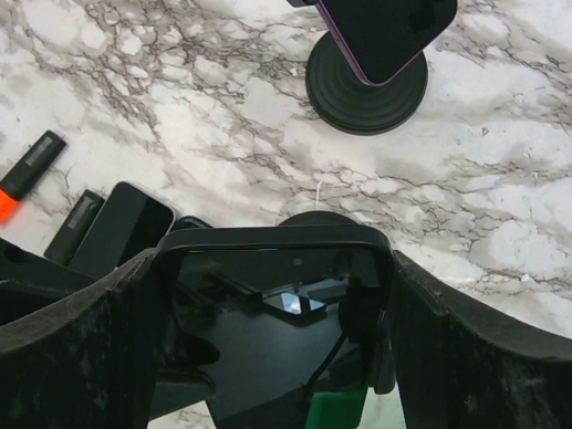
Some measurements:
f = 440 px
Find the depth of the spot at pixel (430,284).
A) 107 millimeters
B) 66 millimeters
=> A)
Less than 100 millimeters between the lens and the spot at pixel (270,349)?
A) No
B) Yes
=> A)
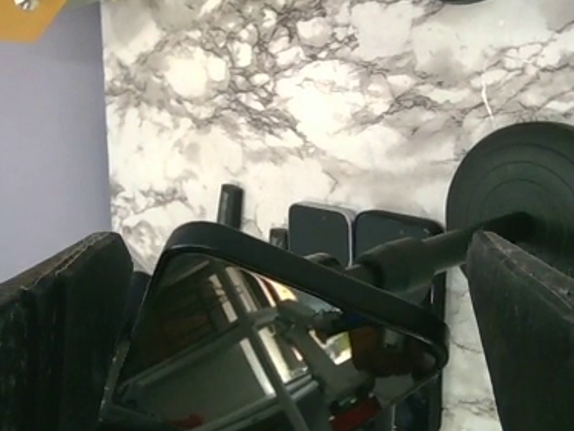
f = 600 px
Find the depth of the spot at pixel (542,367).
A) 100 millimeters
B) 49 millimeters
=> A)
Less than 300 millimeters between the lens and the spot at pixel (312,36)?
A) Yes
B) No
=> B)
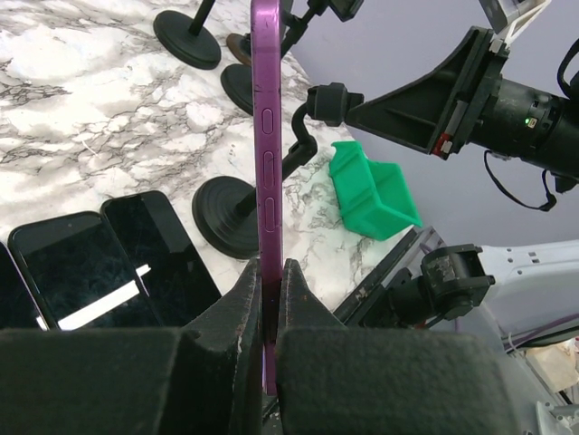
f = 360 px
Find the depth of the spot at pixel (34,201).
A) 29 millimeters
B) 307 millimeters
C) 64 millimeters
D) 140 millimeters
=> B)
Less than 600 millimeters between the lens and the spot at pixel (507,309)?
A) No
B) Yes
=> A)
